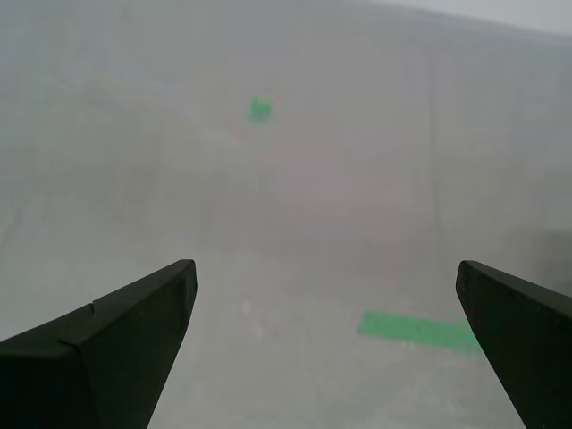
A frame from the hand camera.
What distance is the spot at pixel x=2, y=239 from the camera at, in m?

0.269

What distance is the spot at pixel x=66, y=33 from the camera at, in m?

0.369

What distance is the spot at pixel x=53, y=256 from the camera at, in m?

0.267

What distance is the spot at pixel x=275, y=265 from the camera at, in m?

0.282

